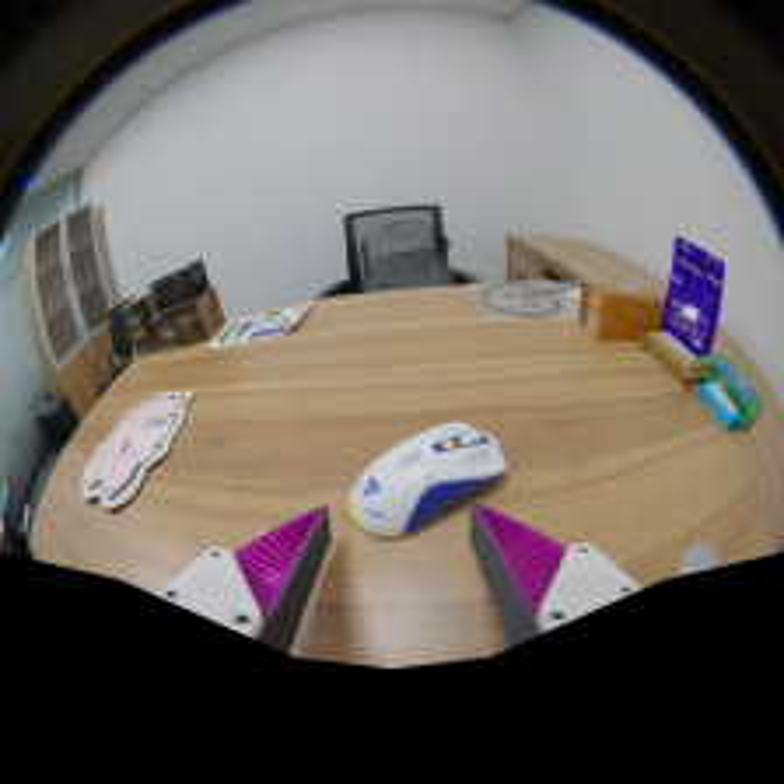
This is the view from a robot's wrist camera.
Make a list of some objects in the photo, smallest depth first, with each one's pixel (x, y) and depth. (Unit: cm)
- white computer mouse: [442, 467]; 20.5 cm
- small brown box: [603, 309]; 34.5 cm
- black box: [190, 281]; 49.5 cm
- small brown box: [190, 323]; 53.1 cm
- wooden cabinet: [530, 257]; 95.7 cm
- black mesh office chair: [390, 246]; 108.7 cm

